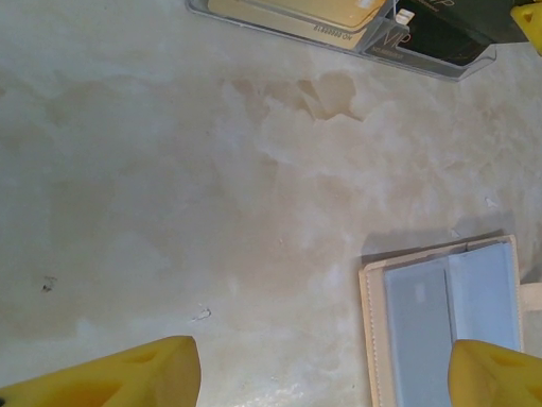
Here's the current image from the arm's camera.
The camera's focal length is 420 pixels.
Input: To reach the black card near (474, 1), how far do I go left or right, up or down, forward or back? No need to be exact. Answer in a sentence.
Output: Along the gripper's own axes, the black card near (474, 1) is offset from the fingertips by 3 inches to the right, 3 inches up and 7 inches forward.
